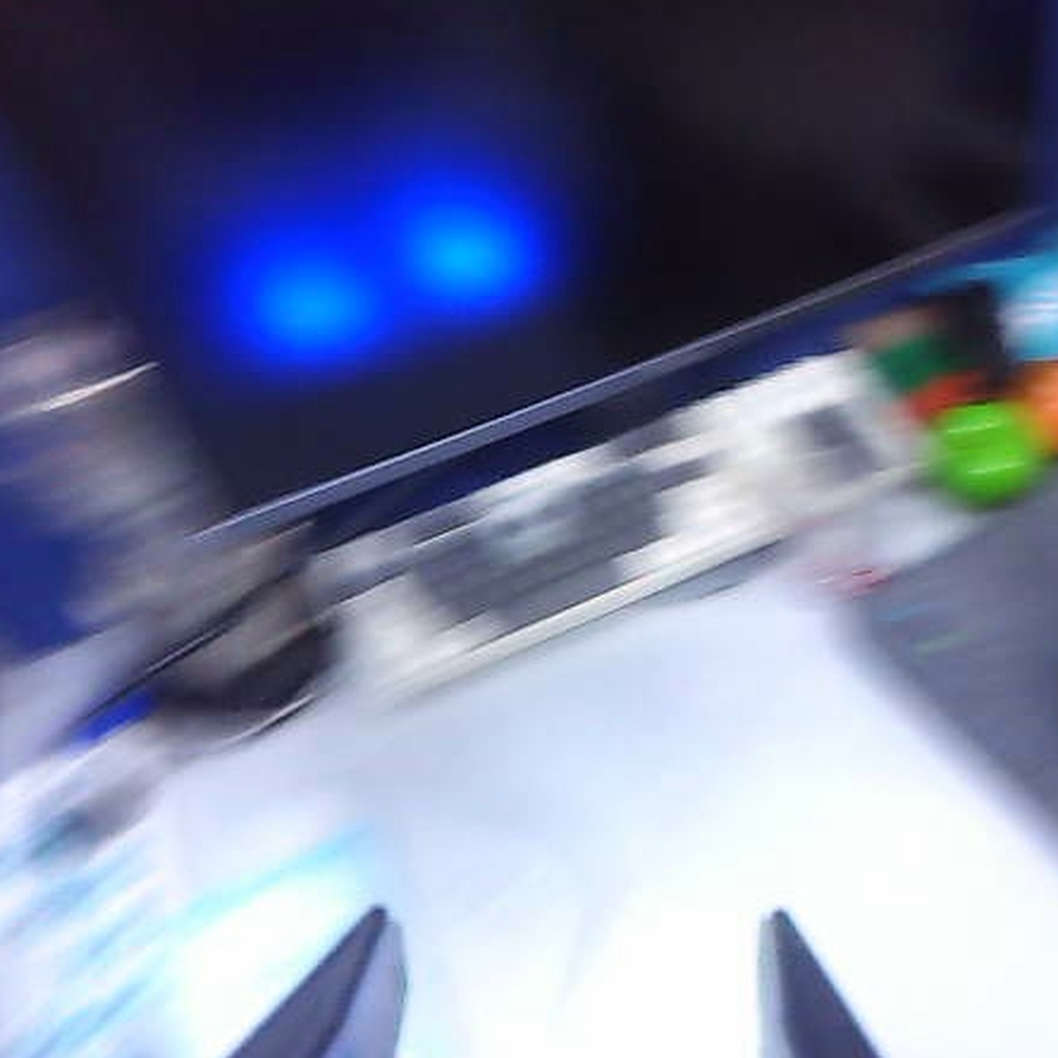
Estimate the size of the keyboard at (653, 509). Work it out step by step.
True span ≈ 44.2 cm
Edges: (345, 633), (893, 413)
Apparent span = √((893 − 345)² + (633 − 413)²) = 591 px
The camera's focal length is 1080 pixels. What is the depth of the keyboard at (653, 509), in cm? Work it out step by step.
Depth = focal length × true span ÷ apparent span = 1080 × 44.2 ÷ 591 = 80.8 cm
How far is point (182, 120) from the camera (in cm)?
47.9
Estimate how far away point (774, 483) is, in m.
0.81
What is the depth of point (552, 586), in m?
0.76
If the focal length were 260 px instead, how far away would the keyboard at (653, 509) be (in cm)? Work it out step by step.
Depth = focal length × true span ÷ apparent span = 260 × 44.2 ÷ 591 = 19.4 cm
